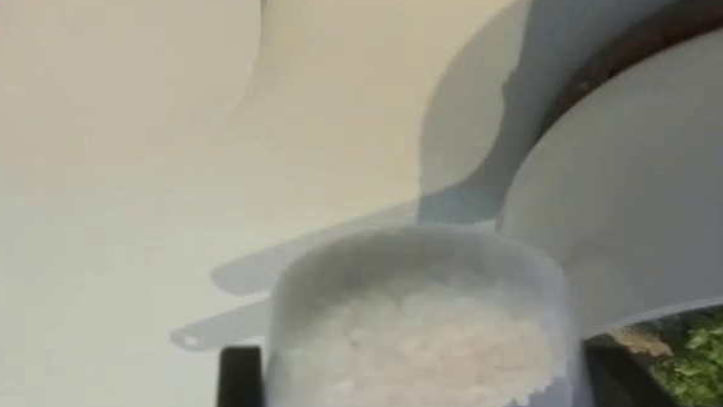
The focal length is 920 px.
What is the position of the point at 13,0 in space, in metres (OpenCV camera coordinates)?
(-0.122, -0.071, 0.317)

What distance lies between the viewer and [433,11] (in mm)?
320

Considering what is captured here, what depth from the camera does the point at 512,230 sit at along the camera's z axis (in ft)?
0.983

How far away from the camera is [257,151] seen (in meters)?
0.386

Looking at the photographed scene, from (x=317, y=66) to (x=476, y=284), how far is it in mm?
196

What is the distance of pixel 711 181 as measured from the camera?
9.62 inches

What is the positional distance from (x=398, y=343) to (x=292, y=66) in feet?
0.674

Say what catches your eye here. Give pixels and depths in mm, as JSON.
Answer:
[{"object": "colourless cup", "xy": [421, 347], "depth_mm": 159}]

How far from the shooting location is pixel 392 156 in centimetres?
37.7

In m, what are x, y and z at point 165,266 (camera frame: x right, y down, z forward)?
(-0.102, 0.032, 0.466)

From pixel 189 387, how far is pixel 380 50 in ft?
1.046

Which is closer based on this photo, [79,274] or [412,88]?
[412,88]

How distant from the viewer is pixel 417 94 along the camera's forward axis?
1.145 ft

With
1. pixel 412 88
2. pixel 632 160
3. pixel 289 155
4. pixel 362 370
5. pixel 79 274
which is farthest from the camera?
pixel 79 274

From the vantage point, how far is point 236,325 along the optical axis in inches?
19.80

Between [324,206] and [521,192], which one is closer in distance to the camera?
[521,192]

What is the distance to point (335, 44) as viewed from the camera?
337 mm

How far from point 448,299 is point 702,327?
22.3 centimetres
